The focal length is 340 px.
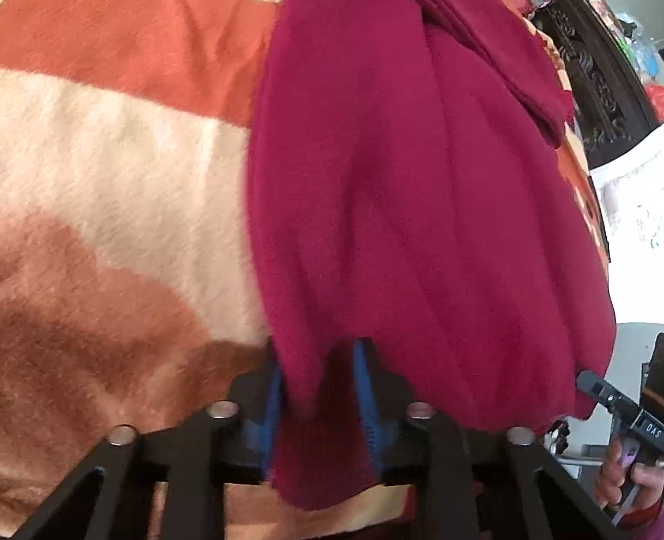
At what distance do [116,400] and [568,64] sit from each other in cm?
156.0

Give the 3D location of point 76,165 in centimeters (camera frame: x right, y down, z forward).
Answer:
(-8.7, -3.6, 8.6)

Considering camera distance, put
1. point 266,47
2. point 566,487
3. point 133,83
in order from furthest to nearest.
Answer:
point 266,47
point 133,83
point 566,487

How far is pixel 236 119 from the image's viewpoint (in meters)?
0.124

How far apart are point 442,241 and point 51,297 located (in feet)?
0.547

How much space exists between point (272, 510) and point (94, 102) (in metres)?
0.177

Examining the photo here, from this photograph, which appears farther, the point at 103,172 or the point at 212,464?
the point at 103,172

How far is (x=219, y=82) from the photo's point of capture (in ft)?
0.398

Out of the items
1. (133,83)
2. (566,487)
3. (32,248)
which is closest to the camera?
(566,487)

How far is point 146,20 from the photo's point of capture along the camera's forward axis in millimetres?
103

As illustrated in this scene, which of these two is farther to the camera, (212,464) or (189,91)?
(189,91)

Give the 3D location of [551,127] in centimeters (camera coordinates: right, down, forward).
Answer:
(25.1, -16.0, 29.5)

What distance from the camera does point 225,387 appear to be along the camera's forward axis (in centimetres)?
10.8

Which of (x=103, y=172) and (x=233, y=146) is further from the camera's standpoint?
(x=233, y=146)

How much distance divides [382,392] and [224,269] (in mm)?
68

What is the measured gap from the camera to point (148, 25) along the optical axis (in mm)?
104

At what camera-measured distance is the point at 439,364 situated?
0.483 feet

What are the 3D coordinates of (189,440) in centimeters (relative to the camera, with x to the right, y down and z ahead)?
(-3.2, 3.9, 6.5)

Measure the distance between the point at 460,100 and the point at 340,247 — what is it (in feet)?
0.536

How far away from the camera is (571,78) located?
35.86 inches

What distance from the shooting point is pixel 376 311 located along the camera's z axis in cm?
13.7

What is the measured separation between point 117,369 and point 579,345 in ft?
0.975

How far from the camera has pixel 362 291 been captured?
136 millimetres
